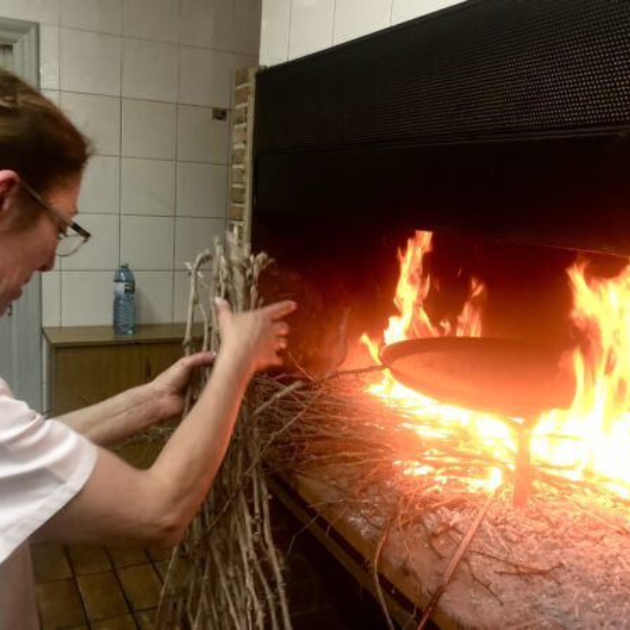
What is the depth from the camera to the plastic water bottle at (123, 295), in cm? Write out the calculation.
Edges: (124, 264), (124, 336)
Real size parallel to the image plane ≈ 31.4 cm
Apparent size = 336 − 264 = 72 px
Focal length ≈ 690 px
Depth = focal length × real size ÷ apparent size = 690 × 31.4 ÷ 72 = 300.9 cm
